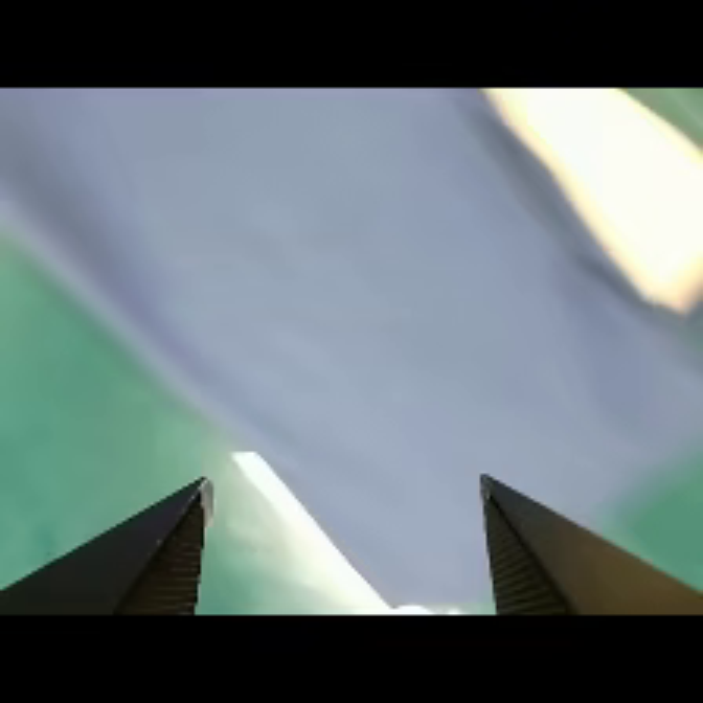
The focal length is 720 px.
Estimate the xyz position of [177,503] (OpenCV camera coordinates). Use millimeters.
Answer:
(-27, 24, 151)

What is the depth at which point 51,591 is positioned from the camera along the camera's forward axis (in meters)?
0.11

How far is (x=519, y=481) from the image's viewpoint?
0.37 metres

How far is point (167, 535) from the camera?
5.38 inches

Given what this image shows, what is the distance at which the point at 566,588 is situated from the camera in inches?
4.62

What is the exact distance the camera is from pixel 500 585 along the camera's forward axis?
159 millimetres

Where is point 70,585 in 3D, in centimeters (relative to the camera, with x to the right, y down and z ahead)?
(-3.7, 3.1, 11.4)

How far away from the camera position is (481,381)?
1.231ft

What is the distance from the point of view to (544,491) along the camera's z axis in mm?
373

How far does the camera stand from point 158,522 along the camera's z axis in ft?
0.46

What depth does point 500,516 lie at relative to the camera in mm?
151

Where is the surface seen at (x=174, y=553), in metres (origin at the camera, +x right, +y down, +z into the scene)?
(-0.026, 0.032, 0.141)

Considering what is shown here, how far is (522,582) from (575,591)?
0.02 metres
